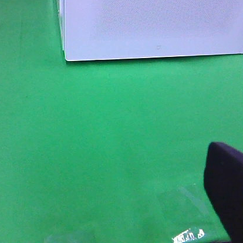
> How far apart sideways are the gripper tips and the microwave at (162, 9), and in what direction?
Approximately 12.6 centimeters to the right.
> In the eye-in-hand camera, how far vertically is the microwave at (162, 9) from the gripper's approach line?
Just 2.5 centimeters up.
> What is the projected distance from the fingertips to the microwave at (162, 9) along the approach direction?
Looks like 39.8 centimeters.
